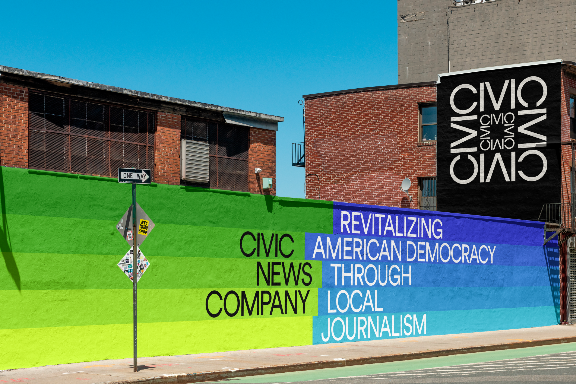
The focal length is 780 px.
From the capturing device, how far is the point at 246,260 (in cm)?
2074

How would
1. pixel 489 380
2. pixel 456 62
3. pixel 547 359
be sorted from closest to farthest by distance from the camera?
pixel 489 380 → pixel 547 359 → pixel 456 62

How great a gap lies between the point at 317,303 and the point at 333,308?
0.66 meters

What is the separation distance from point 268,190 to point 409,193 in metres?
14.4

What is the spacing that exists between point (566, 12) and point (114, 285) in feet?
110

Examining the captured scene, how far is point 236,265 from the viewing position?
20.4 meters

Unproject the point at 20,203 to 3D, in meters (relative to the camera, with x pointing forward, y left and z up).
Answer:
(16.53, 5.66, -0.24)

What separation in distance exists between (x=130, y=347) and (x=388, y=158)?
22.5m

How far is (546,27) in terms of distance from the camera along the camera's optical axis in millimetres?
43272

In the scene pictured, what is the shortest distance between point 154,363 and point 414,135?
2333cm

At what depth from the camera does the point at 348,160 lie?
129 ft

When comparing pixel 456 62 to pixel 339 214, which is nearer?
pixel 339 214

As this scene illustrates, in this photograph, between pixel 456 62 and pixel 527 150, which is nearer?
pixel 527 150

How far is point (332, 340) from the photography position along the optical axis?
896 inches

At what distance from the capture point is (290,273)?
21823 millimetres

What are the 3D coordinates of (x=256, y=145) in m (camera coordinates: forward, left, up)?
(24.93, 0.99, 1.49)

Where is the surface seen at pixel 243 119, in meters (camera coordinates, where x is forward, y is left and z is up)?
(24.47, 1.39, 2.26)

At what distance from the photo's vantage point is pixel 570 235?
32.1m

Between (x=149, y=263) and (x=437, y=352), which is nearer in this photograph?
(x=149, y=263)

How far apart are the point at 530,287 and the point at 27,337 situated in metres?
20.4

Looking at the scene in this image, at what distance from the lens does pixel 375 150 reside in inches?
1519

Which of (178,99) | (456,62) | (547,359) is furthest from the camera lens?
(456,62)

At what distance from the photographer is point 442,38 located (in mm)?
46295
